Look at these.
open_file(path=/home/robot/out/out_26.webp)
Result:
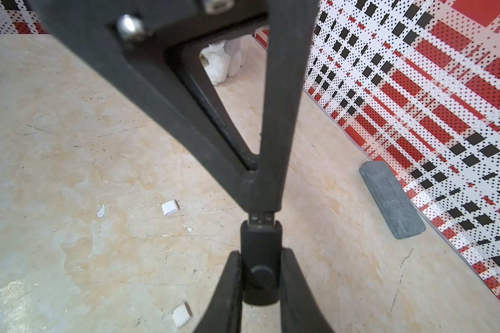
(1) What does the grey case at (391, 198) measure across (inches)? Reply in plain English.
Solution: The width across the grey case at (391, 198) works out to 2.7 inches.
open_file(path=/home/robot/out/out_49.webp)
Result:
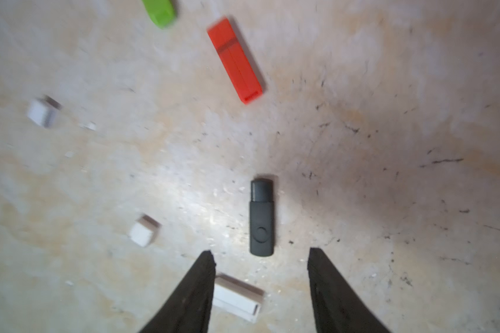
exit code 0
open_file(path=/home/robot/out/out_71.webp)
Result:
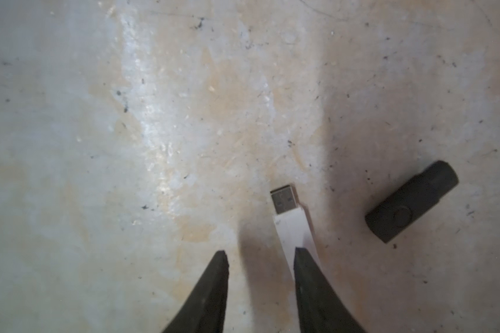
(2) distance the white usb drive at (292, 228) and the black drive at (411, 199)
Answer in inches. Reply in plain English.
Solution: A straight line from the white usb drive at (292, 228) to the black drive at (411, 199) would be 2.7 inches long.
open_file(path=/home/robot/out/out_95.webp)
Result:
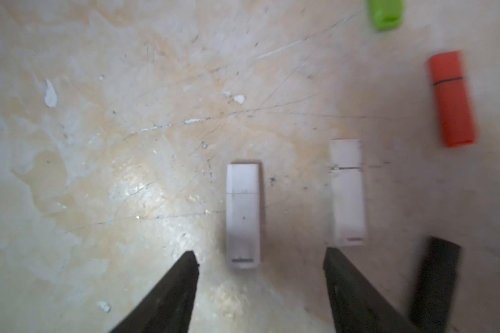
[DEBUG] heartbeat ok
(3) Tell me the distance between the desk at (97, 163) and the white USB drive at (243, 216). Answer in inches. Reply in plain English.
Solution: Straight-line distance, the desk at (97, 163) to the white USB drive at (243, 216): 3.8 inches.
